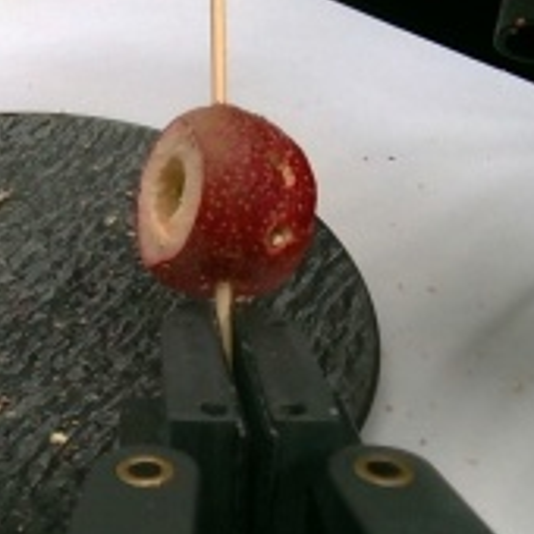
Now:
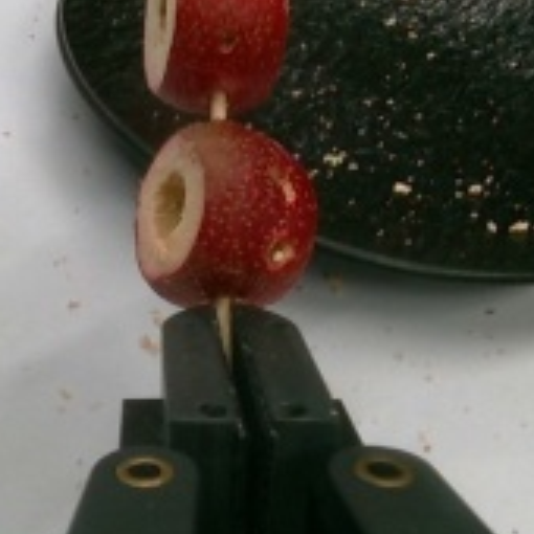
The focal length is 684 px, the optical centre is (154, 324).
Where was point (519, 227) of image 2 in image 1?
hidden
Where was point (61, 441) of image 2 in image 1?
out of view
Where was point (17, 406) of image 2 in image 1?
out of view
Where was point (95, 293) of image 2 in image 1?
out of view
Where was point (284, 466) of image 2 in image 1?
on the gripper
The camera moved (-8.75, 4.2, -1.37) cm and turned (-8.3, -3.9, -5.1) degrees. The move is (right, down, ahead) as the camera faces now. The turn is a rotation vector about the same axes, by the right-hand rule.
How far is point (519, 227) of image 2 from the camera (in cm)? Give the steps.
Match in image 1: hidden, so can't triangulate
Depth ≈ 18.8 cm
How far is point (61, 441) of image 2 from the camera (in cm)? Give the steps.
Match in image 1: out of view, so can't triangulate
Depth ≈ 14.8 cm
